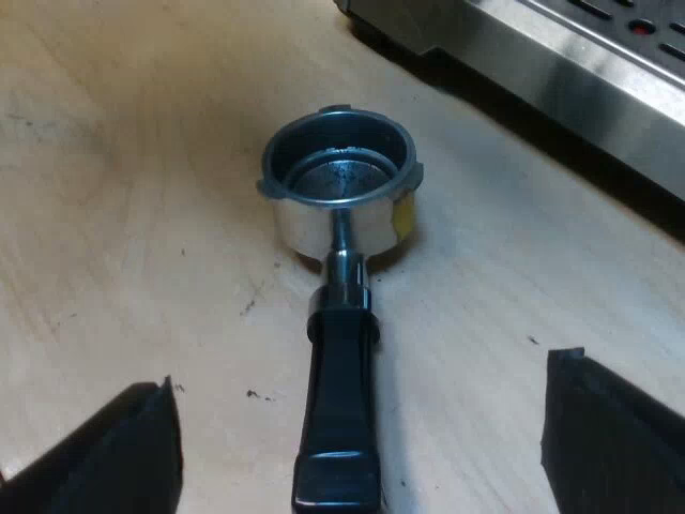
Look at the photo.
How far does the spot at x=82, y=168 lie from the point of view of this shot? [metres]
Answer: I'd say 0.31m.
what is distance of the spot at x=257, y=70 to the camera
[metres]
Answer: Close to 0.35m.
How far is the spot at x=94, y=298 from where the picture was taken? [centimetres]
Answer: Estimated at 26cm.
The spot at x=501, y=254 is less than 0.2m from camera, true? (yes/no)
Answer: no
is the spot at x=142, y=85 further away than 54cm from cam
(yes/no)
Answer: no
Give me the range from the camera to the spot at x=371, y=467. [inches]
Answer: 7in.
